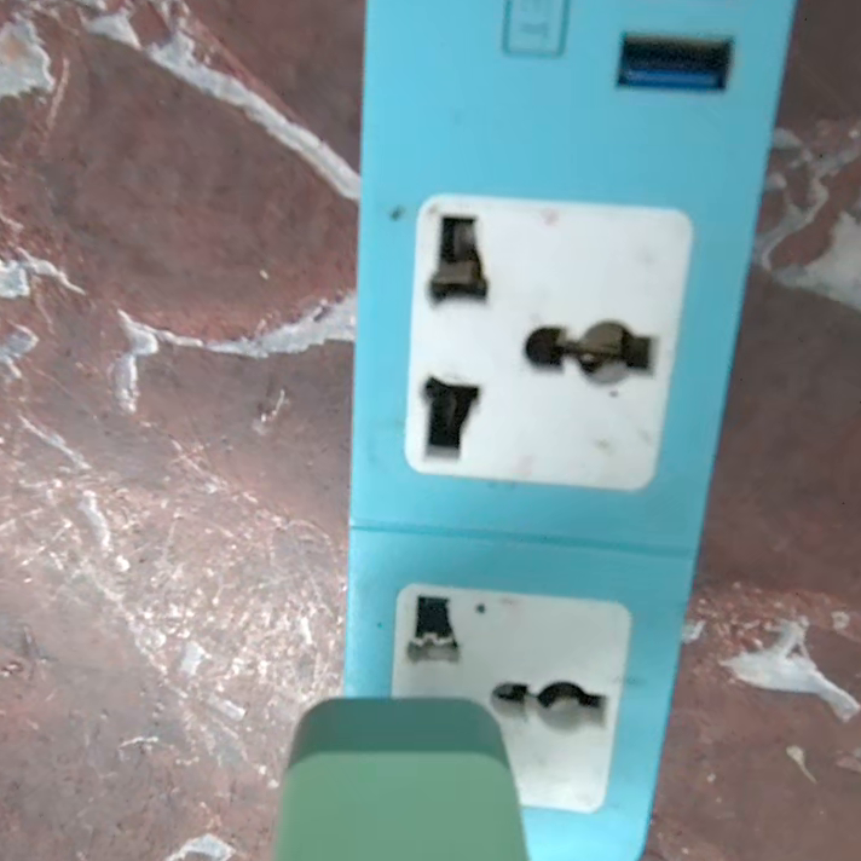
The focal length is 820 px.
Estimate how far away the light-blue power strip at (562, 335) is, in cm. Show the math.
Actual size: about 4.9 cm
Opposite edges: (358, 326), (735, 344)
Size in pixels = sqrt((735 - 358)^2 + (344 - 326)^2) = 377 px
Depth = focal length * actual size / size in pixels = 820 * 4.9 / 377 = 10.7 cm
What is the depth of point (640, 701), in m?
0.121
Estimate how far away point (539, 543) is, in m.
0.115
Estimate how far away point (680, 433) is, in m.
0.109
